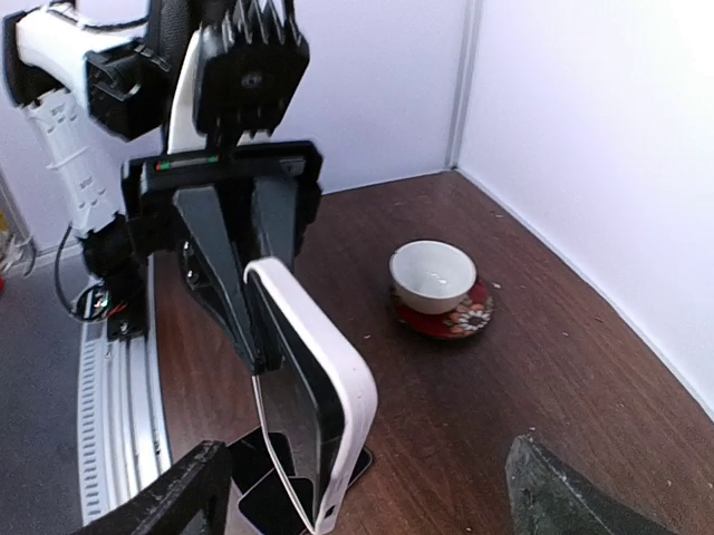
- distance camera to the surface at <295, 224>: 162 mm
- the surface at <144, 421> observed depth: 384 mm
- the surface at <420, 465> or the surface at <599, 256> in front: the surface at <420, 465>
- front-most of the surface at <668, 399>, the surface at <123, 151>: the surface at <668, 399>
